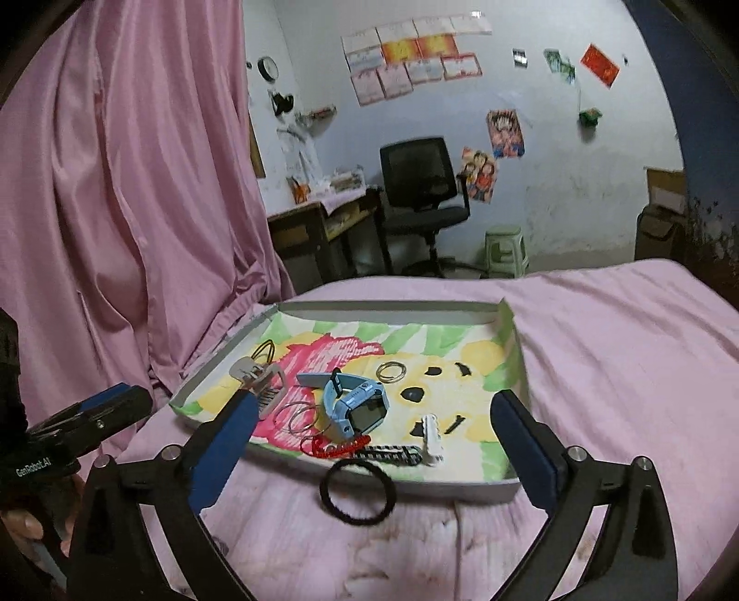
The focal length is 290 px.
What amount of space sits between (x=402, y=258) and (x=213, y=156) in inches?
62.41

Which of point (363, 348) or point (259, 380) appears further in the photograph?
point (363, 348)

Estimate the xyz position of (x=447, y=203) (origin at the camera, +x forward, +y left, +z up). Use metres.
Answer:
(1.771, -0.511, 0.728)

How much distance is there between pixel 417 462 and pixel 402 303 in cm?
23.1

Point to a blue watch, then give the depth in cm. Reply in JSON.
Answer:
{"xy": [354, 402], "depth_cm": 21.3}

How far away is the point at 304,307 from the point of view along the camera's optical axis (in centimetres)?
43.2

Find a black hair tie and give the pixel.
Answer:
(358, 493)

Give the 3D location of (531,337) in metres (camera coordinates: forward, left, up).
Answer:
(0.300, -0.190, -0.031)

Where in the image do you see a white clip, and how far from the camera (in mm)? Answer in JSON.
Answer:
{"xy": [432, 437], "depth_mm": 207}

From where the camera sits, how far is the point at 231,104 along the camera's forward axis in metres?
0.763

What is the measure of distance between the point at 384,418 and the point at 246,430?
16.3cm

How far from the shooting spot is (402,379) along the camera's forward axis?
285mm

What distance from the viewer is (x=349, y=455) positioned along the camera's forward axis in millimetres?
205

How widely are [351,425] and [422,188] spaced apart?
5.676ft

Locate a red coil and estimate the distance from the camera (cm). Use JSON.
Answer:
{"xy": [335, 446], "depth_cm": 21.8}

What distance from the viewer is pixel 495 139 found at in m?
1.578

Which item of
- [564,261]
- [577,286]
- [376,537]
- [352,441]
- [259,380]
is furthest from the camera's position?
[564,261]

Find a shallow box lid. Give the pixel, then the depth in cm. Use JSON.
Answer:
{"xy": [515, 333], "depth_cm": 26.9}

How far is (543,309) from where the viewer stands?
36.1cm

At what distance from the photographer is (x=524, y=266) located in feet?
5.498

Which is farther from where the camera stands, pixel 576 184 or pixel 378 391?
pixel 576 184

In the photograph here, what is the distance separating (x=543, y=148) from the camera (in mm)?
1501
